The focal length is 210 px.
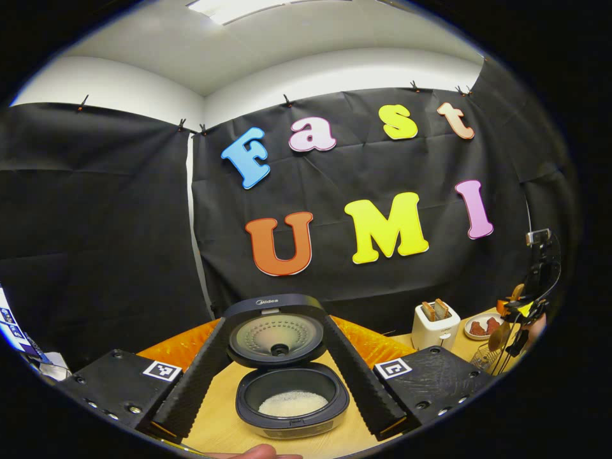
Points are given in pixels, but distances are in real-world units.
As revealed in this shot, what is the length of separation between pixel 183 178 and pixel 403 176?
1.097 metres

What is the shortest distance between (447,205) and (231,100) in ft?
6.026

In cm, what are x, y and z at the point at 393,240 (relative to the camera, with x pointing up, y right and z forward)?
(-4.7, 35.3, 77.1)

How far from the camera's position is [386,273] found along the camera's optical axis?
2.500 ft

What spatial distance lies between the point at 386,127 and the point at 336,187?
45.4 cm

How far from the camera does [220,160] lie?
982 millimetres

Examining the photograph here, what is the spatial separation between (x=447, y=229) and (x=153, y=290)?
1.298 meters

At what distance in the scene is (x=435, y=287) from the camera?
722 millimetres

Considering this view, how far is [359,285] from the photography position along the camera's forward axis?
772mm

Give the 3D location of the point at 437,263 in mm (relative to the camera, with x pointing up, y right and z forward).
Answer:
(-161, 567, 734)

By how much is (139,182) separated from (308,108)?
0.960 metres

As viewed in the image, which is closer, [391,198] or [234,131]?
[391,198]

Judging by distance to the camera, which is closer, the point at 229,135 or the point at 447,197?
the point at 447,197

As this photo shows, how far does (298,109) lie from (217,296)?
122.0cm

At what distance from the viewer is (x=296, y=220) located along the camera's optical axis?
883mm

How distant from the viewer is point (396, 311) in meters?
0.726

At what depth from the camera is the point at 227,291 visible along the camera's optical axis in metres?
0.925

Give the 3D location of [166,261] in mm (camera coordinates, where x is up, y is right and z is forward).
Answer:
(-165, -624, 756)

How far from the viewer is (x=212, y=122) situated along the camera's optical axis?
4.645ft

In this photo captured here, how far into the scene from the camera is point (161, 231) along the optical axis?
0.761m
